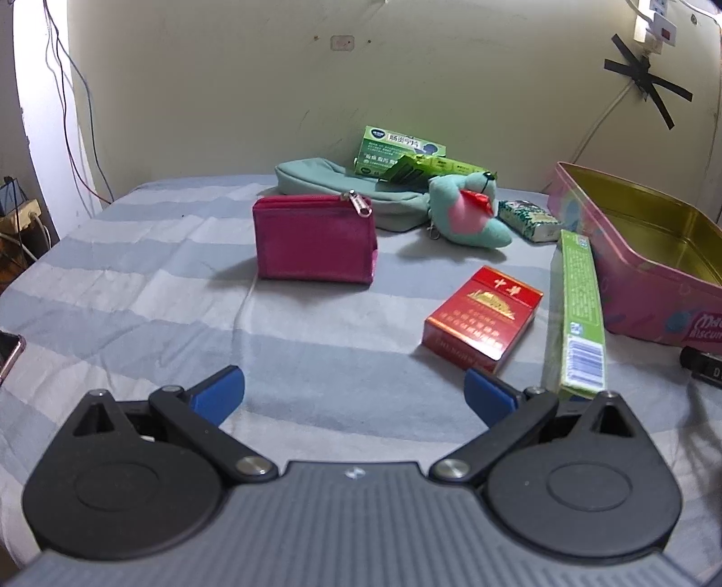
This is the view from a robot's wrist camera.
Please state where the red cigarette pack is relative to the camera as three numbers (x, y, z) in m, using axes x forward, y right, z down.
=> 0.204, 0.082, 0.016
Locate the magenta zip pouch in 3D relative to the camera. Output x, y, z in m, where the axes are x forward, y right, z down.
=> 0.247, -0.029, -0.041
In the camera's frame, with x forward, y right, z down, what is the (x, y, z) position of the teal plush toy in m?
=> 0.285, 0.104, -0.073
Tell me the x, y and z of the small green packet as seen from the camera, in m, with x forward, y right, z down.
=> 0.322, 0.190, -0.079
